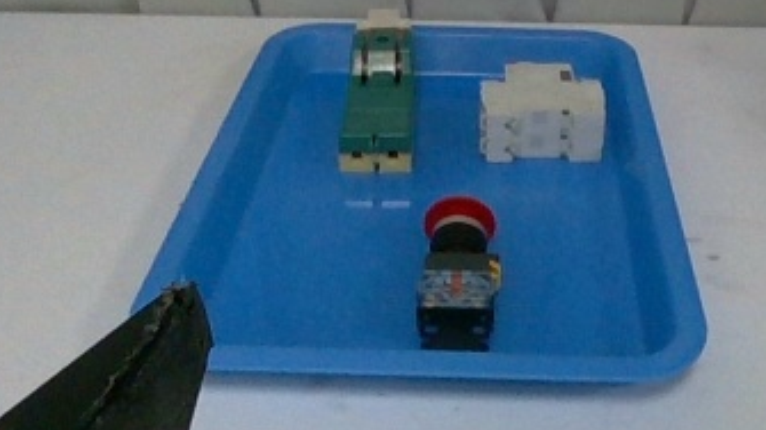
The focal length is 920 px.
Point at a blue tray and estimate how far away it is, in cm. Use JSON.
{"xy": [300, 250], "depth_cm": 50.3}
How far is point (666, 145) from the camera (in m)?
0.602
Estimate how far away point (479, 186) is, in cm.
55.9
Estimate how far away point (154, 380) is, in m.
0.086
